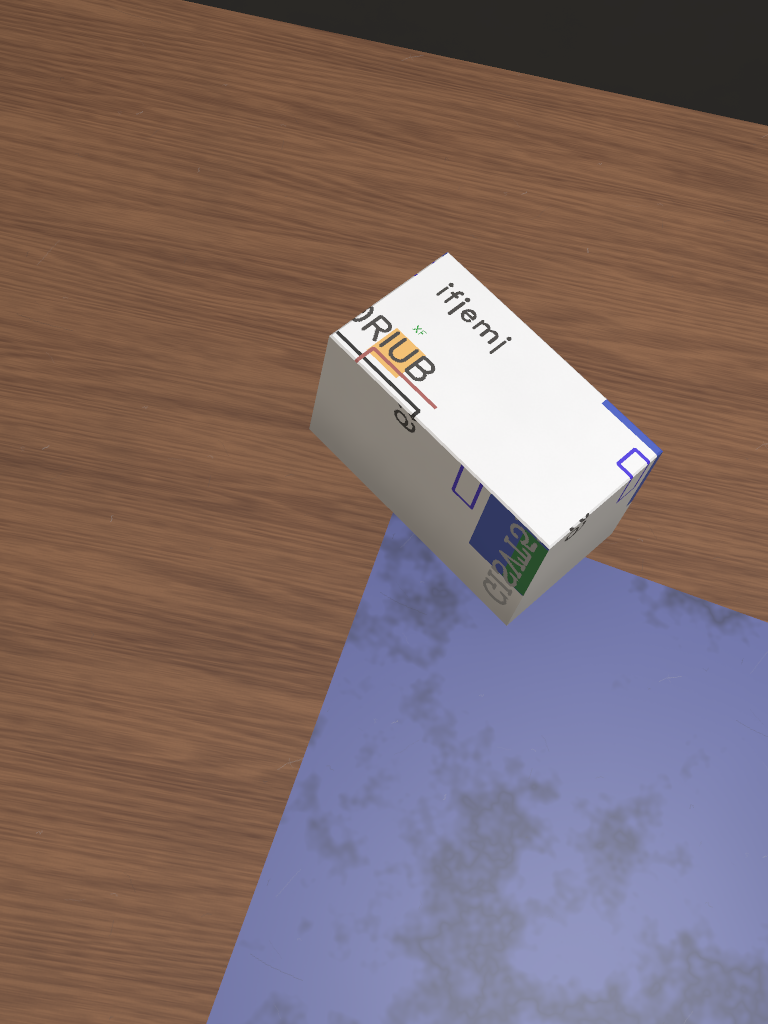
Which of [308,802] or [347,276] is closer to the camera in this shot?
[308,802]

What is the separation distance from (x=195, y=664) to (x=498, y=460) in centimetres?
14.5

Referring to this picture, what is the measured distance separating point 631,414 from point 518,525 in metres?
0.141

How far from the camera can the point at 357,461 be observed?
653 millimetres

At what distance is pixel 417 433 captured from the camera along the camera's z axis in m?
0.600

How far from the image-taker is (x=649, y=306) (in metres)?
0.731

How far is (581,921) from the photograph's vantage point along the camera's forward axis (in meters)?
0.588

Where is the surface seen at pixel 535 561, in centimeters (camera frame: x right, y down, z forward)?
(5.8, 1.9, 59.0)

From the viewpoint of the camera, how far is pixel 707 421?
0.705m

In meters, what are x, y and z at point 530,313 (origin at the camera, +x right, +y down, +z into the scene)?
(0.068, -0.093, 0.719)

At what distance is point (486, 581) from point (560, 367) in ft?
0.302

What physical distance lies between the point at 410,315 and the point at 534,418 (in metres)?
0.066

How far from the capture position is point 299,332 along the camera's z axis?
69.4cm

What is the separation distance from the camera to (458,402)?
0.600 meters

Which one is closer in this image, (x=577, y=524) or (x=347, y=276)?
(x=577, y=524)

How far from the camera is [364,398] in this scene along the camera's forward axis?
615 mm

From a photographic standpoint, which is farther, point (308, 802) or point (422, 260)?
point (422, 260)
